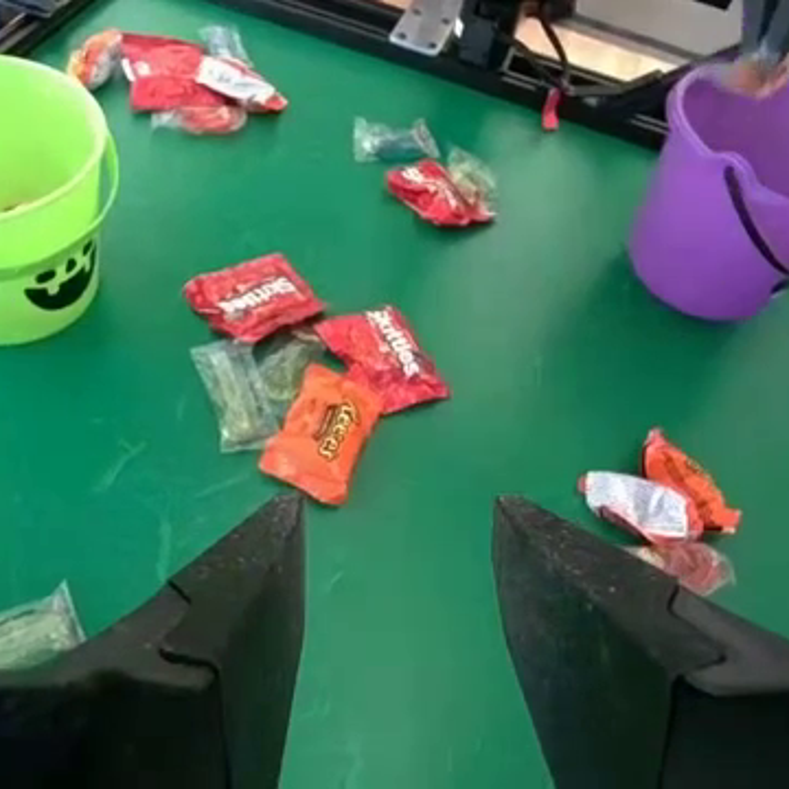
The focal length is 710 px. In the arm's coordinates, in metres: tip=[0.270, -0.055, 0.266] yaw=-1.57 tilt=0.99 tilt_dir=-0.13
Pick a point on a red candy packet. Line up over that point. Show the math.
Red candy packet: pixel (367, 338)
Spot straight below the gripper: (252, 786)
Error right in the image ≈ 0.056 m
Error up in the image ≈ 0.263 m
Image right, in the arm's axes = (cos(yaw), sin(yaw)) = (cos(-1.57), sin(-1.57)) = (0.001, -1.000)
Image up, in the arm's axes = (-sin(yaw), cos(yaw)) = (1.000, 0.001)
Move = error right × image right + error up × image up = 0.056 × (0.001, -1.000) + 0.263 × (1.000, 0.001) = (0.263, -0.056) m
New position = tip + move = (0.270, -0.055) + (0.263, -0.056) = (0.533, -0.111) m
Distance to move = √(0.263² + (-0.056)²) = 0.269 m
Lined up before moving (within 0.02 m)? 0.269 ≥ 0.02, so no
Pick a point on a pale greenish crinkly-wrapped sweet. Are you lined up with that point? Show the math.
Pale greenish crinkly-wrapped sweet: pixel (226, 364)
Spot straight below the gripper: (252, 786)
Error right in the image ≈ -0.034 m
Error up in the image ≈ 0.230 m
Image right, in the arm's axes = (cos(yaw), sin(yaw)) = (cos(-1.57), sin(-1.57)) = (0.001, -1.000)
Image up, in the arm's axes = (-sin(yaw), cos(yaw)) = (1.000, 0.001)
Move = error right × image right + error up × image up = -0.034 × (0.001, -1.000) + 0.230 × (1.000, 0.001) = (0.230, 0.034) m
New position = tip + move = (0.270, -0.055) + (0.230, 0.034) = (0.500, -0.021) m
Distance to move = √(0.230² + 0.034²) = 0.232 m
Lined up (within 0.02 m)? 0.232 ≥ 0.02, so no
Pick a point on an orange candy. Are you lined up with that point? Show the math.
Orange candy: pixel (334, 415)
Spot straight below the gripper: (252, 786)
Error right in the image ≈ 0.033 m
Error up in the image ≈ 0.198 m
Image right, in the arm's axes = (cos(yaw), sin(yaw)) = (cos(-1.57), sin(-1.57)) = (0.001, -1.000)
Image up, in the arm's axes = (-sin(yaw), cos(yaw)) = (1.000, 0.001)
Move = error right × image right + error up × image up = 0.033 × (0.001, -1.000) + 0.198 × (1.000, 0.001) = (0.198, -0.033) m
New position = tip + move = (0.270, -0.055) + (0.198, -0.033) = (0.468, -0.088) m
Distance to move = √(0.198² + (-0.033)²) = 0.201 m
Lined up (within 0.02 m)? 0.201 ≥ 0.02, so no
